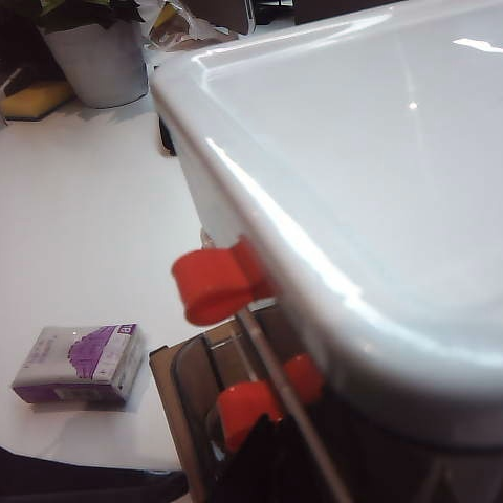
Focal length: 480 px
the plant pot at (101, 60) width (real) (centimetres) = 13
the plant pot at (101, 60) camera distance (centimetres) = 76
